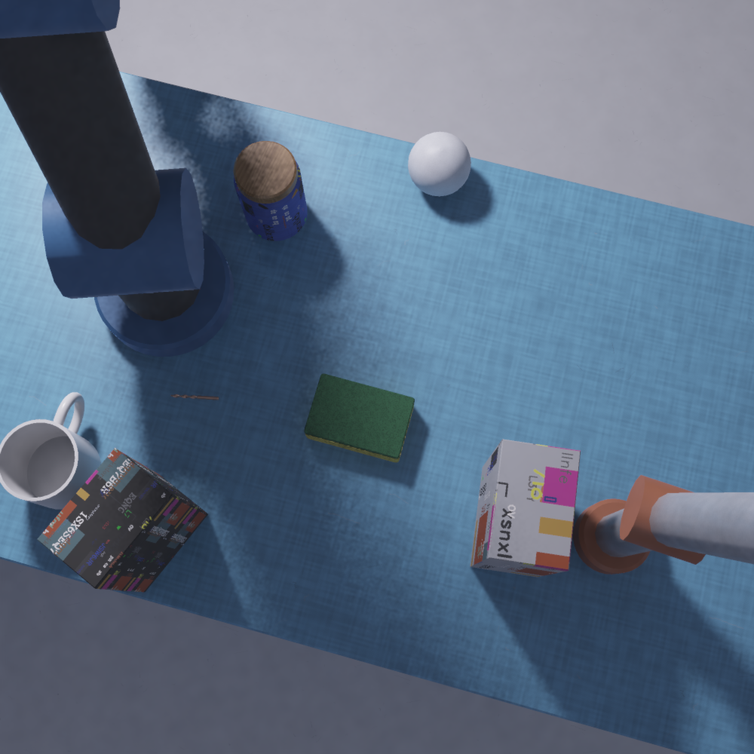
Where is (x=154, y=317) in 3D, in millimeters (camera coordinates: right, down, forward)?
(-223, -60, 935)

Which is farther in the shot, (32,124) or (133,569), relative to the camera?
(133,569)

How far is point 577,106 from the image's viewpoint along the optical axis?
1775 millimetres

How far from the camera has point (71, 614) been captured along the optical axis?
5.089 feet

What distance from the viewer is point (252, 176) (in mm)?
903

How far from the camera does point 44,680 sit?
152.6cm

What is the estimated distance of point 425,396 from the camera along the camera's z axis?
3.148 feet

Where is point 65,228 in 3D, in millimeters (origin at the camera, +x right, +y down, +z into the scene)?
(-260, -124, 776)

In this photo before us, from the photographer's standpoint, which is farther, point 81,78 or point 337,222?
point 337,222

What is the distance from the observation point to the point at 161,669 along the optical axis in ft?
5.018

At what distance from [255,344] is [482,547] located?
328mm

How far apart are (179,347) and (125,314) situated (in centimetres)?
6.4

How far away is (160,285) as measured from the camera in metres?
0.813

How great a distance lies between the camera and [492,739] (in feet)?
4.924

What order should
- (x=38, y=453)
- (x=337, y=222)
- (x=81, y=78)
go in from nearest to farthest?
(x=81, y=78)
(x=38, y=453)
(x=337, y=222)

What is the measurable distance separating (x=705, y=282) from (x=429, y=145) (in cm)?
32.7

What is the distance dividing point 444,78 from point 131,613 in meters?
1.135
